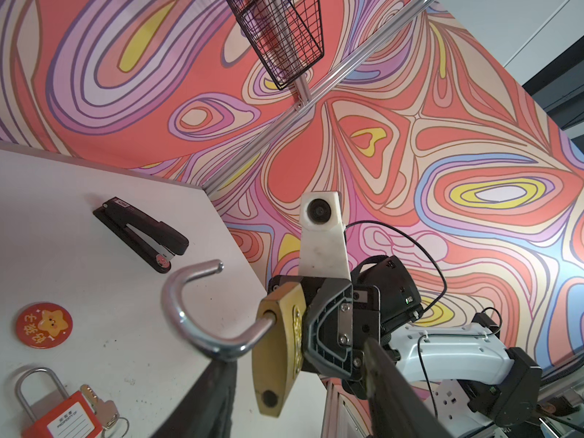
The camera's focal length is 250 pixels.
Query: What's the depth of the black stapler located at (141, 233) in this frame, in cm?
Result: 46.6
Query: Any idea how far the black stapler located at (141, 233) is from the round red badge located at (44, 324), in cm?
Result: 20.3
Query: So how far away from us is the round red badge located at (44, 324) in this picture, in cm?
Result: 28.1
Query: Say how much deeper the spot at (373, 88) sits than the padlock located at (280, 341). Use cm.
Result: 66.2
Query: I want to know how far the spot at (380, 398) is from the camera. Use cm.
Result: 7.4
